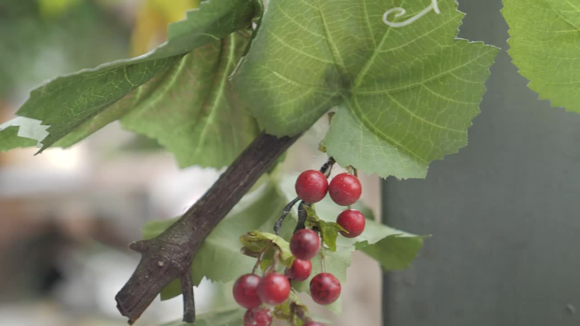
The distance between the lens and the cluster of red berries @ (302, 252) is 25.7 centimetres.
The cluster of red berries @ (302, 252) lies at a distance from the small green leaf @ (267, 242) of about 2.0 centimetres.
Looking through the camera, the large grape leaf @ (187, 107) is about 35.0 centimetres away.
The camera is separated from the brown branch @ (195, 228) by 30.4 centimetres.
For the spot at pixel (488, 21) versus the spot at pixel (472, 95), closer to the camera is the spot at pixel (472, 95).
